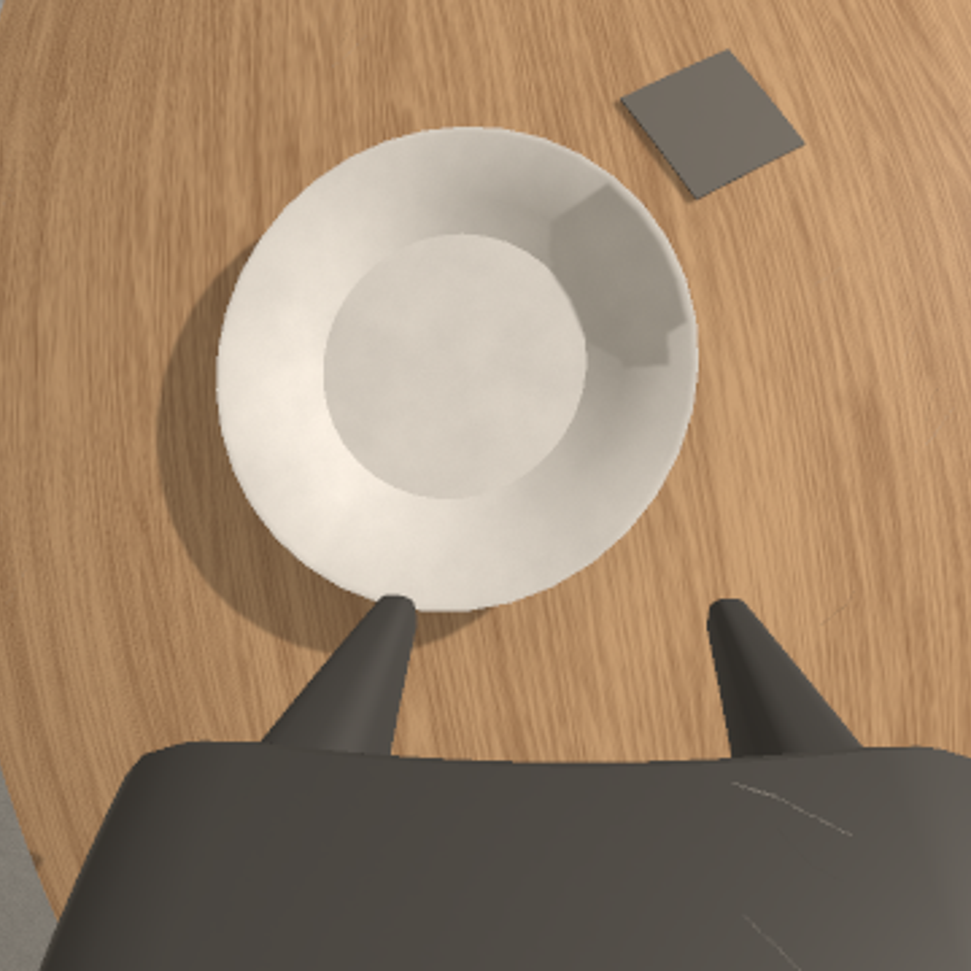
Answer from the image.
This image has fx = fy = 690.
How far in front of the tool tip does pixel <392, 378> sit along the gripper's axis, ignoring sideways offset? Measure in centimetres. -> 16.8cm
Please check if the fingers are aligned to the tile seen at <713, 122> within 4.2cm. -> No
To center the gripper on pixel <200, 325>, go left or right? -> Left
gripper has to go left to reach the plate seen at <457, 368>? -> Yes
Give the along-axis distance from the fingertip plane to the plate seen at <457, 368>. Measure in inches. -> 6.6in
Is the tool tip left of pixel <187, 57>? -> No
